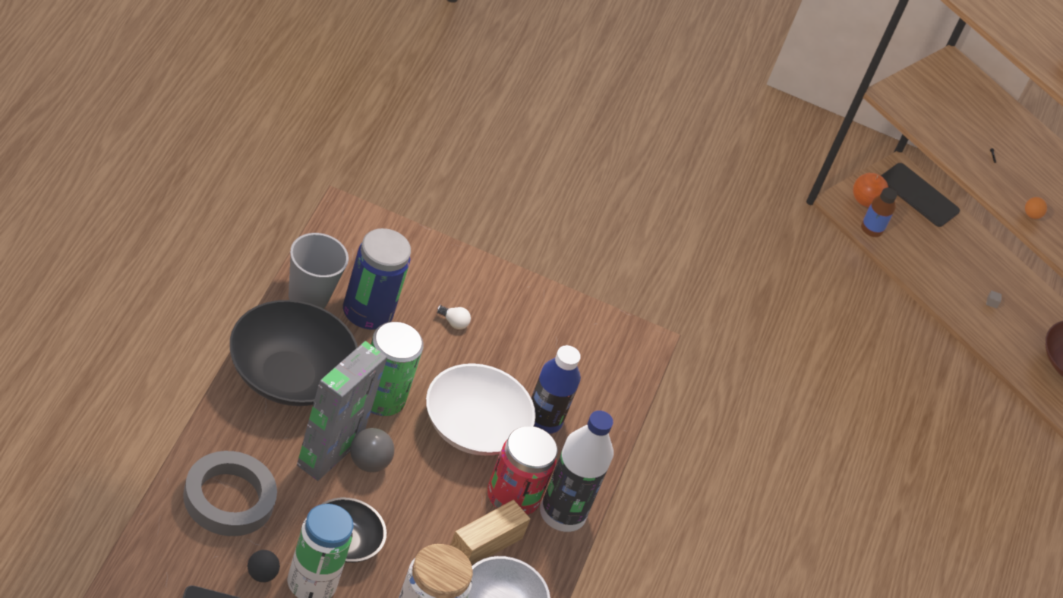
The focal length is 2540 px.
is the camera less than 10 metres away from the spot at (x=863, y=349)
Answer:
Yes.
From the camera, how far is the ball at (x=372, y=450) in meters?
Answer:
3.22
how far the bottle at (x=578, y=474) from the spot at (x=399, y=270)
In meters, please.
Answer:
0.38
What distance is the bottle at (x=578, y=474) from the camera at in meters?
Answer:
3.19
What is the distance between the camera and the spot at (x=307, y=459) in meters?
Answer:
3.22
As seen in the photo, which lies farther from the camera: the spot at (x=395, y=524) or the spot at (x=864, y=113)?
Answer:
spot at (x=864, y=113)
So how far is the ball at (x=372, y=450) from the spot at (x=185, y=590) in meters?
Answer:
0.31
